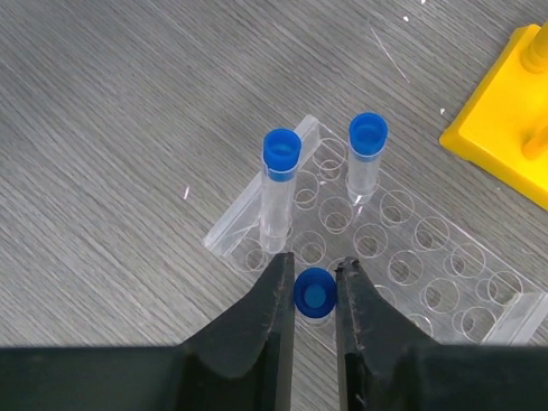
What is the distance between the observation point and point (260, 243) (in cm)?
24.4

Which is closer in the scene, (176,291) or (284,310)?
(284,310)

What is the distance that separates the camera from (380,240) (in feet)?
0.77

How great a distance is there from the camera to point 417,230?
9.23 inches

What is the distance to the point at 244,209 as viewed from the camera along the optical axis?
0.25m

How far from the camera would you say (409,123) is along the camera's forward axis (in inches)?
9.68

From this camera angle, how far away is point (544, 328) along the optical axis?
0.22m

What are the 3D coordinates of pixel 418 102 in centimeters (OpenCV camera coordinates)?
(7.6, -5.4, 24.7)

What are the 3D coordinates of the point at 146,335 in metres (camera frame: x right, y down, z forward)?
(-0.061, 0.063, 0.242)

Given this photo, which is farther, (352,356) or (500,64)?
(500,64)

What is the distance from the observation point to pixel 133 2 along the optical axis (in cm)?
27.8

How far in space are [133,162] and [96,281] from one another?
6.3 centimetres

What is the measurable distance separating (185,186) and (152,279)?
4.9 cm

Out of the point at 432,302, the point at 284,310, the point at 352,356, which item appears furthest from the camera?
the point at 432,302

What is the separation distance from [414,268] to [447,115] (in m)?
0.08

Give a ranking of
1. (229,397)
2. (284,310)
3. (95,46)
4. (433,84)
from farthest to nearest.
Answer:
(95,46) > (433,84) > (284,310) > (229,397)

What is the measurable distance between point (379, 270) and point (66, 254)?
0.16 metres

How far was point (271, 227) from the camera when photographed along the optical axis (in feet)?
0.75

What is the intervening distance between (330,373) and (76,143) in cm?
17.6

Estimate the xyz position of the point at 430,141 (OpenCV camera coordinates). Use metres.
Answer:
(0.081, -0.033, 0.243)

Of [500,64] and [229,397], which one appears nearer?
[229,397]

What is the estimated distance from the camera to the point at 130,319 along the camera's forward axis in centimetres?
24.5

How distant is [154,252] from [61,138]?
8.1cm
